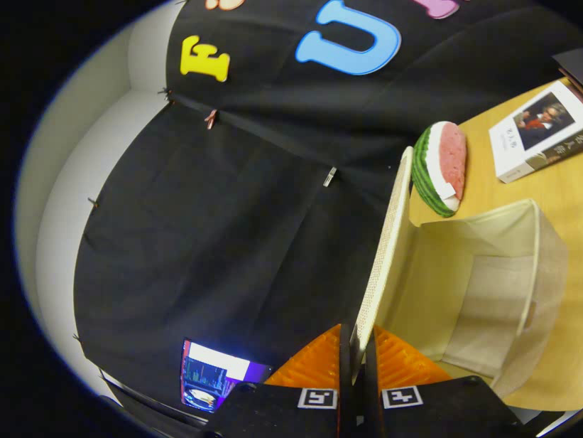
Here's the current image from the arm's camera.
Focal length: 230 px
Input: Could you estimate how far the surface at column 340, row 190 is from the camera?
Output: I'd say 105.2 cm.
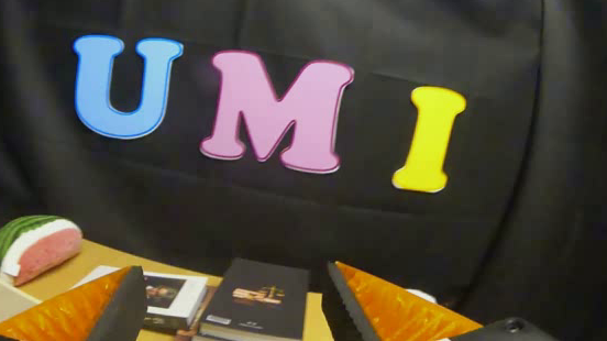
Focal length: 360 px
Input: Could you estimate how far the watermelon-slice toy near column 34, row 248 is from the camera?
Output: I'd say 58.9 cm.
